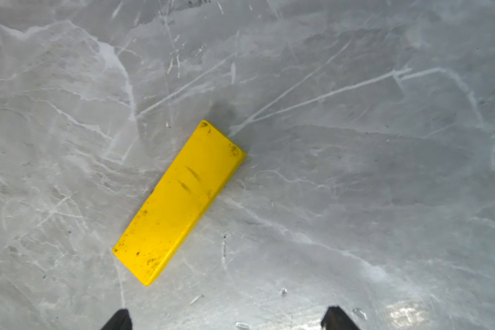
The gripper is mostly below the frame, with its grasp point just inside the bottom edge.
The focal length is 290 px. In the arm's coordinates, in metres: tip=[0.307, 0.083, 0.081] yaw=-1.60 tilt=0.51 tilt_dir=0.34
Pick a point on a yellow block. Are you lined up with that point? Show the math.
Yellow block: pixel (179, 202)
Going straight down, the gripper lands at: (257, 257)
Error right in the image ~ -0.041 m
Error up in the image ~ 0.030 m
Image right, in the arm's axes = (cos(yaw), sin(yaw)) = (cos(-1.60), sin(-1.60)) = (-0.029, -1.000)
Image up, in the arm's axes = (-sin(yaw), cos(yaw)) = (1.000, -0.029)
Move = error right * image right + error up * image up = -0.041 * (-0.029, -1.000) + 0.030 * (1.000, -0.029) = (0.031, 0.040) m
New position = tip + move = (0.307, 0.083) + (0.031, 0.040) = (0.338, 0.123) m
Distance to move = sqrt(0.031**2 + 0.040**2) = 0.051 m
Lined up (within 0.02 m)? 0.051 >= 0.02, so no
